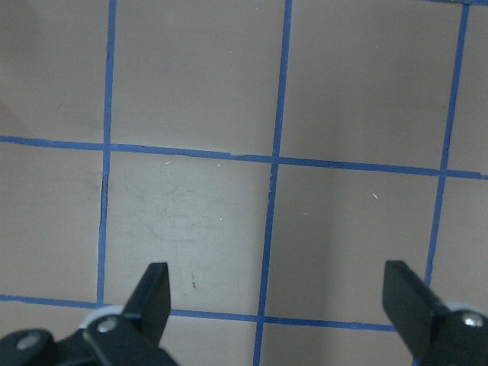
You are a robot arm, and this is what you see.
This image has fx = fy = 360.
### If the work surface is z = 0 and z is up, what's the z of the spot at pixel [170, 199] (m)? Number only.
0.000

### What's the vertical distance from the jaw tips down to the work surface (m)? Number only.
0.353

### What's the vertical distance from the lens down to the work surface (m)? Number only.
0.507

